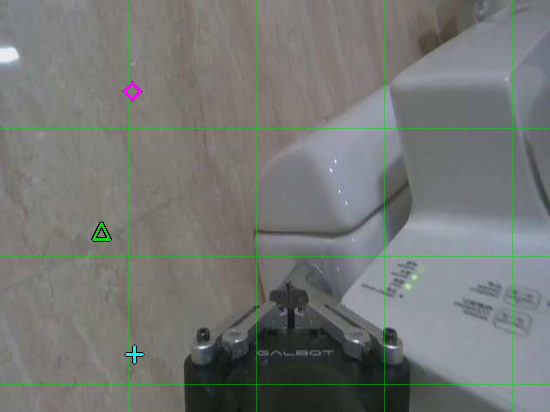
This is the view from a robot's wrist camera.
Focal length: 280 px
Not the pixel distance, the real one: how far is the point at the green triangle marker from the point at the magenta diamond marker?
~0.116 metres
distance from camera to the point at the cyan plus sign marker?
~0.312 metres
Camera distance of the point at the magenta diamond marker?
~0.301 metres
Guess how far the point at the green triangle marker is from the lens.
~0.286 metres
